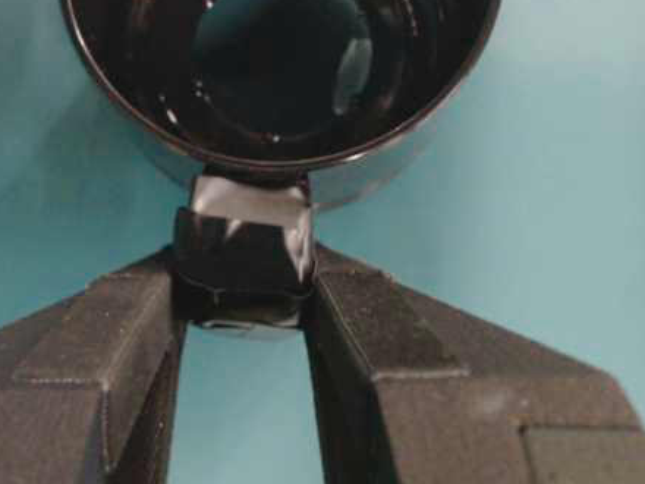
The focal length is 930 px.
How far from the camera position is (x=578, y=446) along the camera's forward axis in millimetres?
86

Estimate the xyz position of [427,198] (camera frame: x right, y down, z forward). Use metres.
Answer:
(0.024, -0.010, 0.217)

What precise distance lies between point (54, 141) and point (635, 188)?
0.135m

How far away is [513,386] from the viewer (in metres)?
0.097

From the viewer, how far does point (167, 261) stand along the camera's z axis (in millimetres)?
139

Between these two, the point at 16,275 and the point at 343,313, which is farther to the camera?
the point at 16,275

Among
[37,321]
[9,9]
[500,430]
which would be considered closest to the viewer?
[500,430]

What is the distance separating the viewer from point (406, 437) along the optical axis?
0.090 metres

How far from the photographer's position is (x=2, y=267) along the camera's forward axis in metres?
0.204

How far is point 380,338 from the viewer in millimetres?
113

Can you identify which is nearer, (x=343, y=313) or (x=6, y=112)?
(x=343, y=313)

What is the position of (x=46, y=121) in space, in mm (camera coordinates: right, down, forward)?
(-63, -28, 210)

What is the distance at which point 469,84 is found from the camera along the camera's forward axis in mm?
223

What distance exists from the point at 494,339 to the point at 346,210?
0.344 feet

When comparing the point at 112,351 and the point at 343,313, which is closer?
the point at 112,351

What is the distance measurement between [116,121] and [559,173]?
10.4 centimetres

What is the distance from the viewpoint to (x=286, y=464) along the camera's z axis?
20.4 cm

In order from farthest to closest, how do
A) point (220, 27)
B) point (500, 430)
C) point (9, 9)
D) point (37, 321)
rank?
1. point (9, 9)
2. point (220, 27)
3. point (37, 321)
4. point (500, 430)

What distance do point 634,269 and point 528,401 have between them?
136mm

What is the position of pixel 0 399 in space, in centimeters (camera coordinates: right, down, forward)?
(-3.1, 1.5, 8.9)

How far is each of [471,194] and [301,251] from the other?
9.6 cm

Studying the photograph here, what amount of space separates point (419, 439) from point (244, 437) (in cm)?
11.8

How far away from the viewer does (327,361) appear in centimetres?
13.1
